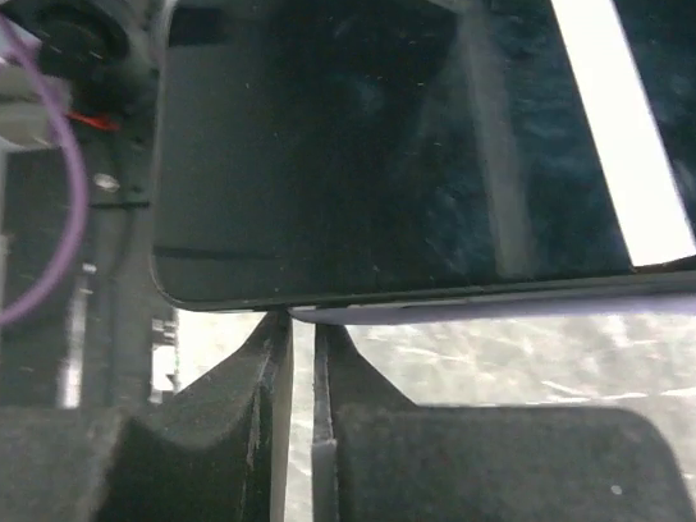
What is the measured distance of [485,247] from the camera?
9.7 centimetres

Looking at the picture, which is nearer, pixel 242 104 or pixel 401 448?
pixel 401 448

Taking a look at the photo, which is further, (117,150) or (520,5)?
(117,150)

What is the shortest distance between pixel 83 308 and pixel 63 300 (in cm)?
1.6

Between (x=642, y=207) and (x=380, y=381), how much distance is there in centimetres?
5.1

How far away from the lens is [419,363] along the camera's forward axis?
38.2 centimetres

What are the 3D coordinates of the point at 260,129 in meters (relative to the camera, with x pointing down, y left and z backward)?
(-0.027, 0.018, -0.114)

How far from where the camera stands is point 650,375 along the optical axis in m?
0.391

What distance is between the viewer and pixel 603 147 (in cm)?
9.5

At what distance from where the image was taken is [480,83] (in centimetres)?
10.4

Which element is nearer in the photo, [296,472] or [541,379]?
[296,472]

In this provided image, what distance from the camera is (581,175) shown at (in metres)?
0.095

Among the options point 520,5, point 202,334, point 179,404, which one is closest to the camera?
point 179,404

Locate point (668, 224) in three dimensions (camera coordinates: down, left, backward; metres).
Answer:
(-0.006, -0.050, -0.089)

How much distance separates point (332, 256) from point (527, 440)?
0.239 ft

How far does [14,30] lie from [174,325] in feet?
0.679

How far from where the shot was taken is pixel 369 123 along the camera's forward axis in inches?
4.24

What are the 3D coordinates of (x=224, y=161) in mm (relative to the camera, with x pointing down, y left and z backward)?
(-21, 26, -114)

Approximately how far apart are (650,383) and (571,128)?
354 mm

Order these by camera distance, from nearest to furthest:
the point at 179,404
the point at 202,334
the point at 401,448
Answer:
the point at 401,448 → the point at 179,404 → the point at 202,334

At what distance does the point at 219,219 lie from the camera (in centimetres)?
11.2

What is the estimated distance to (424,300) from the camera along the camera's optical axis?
99 mm

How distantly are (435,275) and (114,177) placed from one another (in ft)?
1.162
